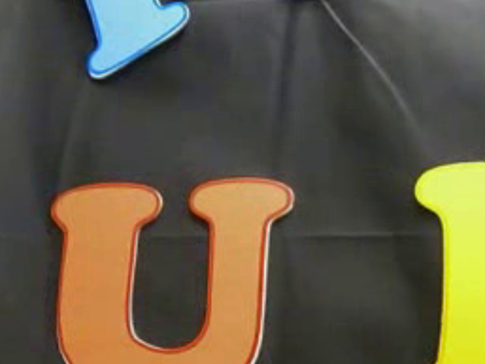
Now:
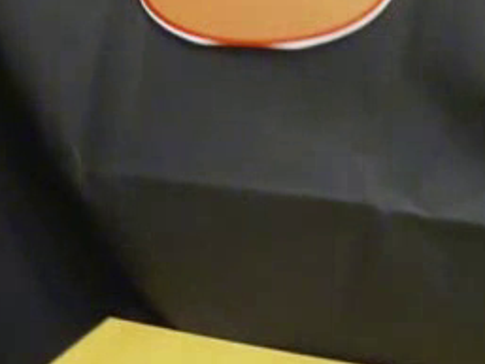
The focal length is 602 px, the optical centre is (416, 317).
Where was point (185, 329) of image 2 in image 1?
out of view
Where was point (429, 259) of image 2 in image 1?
out of view
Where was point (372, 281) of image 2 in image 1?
out of view
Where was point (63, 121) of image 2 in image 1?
out of view
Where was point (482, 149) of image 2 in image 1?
out of view
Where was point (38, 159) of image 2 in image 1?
out of view
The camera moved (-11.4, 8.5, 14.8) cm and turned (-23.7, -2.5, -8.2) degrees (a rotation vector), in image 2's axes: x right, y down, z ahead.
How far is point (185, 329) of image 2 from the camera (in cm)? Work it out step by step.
Same point in image 1: out of view, so can't triangulate
Estimated depth ≈ 62.0 cm
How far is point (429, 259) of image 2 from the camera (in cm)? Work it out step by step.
Same point in image 1: out of view, so can't triangulate
Estimated depth ≈ 54.7 cm
